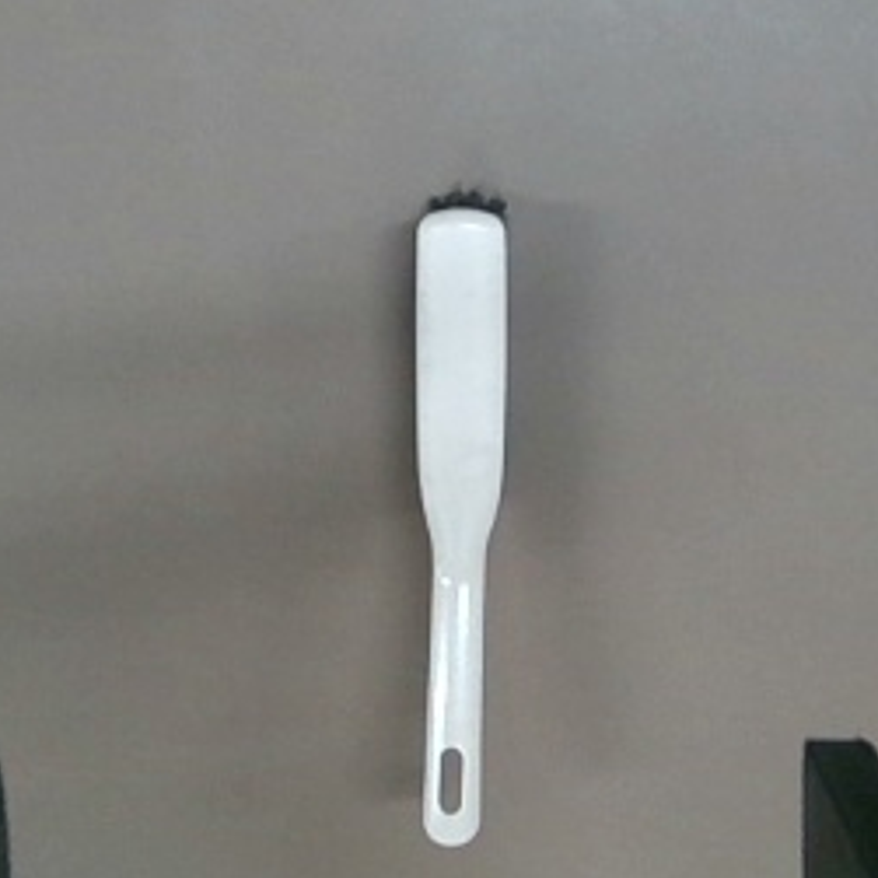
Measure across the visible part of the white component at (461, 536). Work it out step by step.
Physical size ≈ 29.8 cm
Edges: (461, 208), (461, 844)
Apparent size = 844 - 208 = 636 px
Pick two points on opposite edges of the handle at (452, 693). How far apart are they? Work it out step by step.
Physical size ≈ 12.7 cm
Edges: (452, 578), (452, 844)
Apparent size = 844 - 578 = 266 px
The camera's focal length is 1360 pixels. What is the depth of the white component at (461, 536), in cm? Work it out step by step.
Depth = focal length * physical size / apparent size = 1360 * 29.8 / 636 = 63.7 cm
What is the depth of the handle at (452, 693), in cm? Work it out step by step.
Depth = focal length * physical size / apparent size = 1360 * 12.7 / 266 = 64.9 cm
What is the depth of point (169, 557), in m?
0.659
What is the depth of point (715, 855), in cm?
68.0
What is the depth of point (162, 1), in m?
0.618
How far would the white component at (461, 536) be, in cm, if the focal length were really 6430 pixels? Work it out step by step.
Depth = focal length * physical size / apparent size = 6430 * 29.8 / 636 = 301.3 cm
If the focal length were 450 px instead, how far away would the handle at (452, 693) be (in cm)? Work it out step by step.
Depth = focal length * physical size / apparent size = 450 * 12.7 / 266 = 21.5 cm
